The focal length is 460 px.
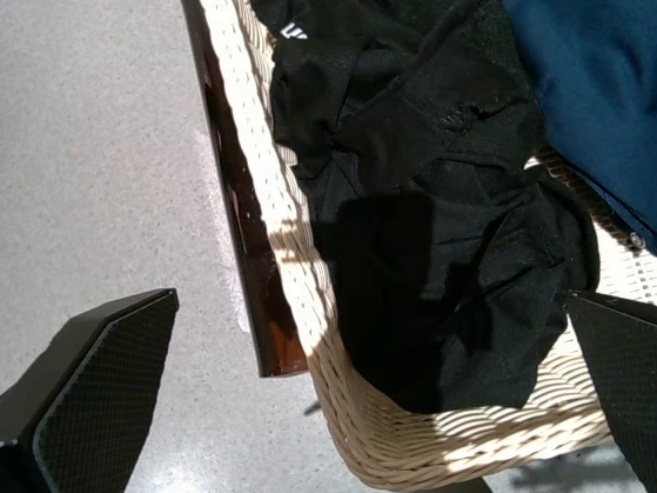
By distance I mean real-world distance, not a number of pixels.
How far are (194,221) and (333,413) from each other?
1.576ft

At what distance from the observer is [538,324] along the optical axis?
0.801 feet

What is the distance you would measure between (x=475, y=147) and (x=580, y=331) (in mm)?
138

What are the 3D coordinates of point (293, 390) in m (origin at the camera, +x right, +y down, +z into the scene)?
(-0.047, 0.194, 0.615)

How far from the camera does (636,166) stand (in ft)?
0.840

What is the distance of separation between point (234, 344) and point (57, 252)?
30.8 centimetres

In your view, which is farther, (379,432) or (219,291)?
(219,291)

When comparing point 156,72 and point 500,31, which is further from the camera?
point 156,72

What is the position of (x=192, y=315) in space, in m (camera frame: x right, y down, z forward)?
(-0.191, 0.098, 0.642)

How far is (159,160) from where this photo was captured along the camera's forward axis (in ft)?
2.211

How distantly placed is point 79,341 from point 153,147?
660 millimetres

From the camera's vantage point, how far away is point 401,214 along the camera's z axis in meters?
0.241

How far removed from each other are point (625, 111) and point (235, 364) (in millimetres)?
528

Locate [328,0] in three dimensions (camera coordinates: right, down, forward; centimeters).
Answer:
(0.0, -12.7, 24.0)

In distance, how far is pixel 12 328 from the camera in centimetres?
67.3

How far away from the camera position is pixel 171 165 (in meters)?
0.671

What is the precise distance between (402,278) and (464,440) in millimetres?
96

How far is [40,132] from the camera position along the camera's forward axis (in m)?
0.704

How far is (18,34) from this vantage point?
0.726m

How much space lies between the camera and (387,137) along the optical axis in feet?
0.749
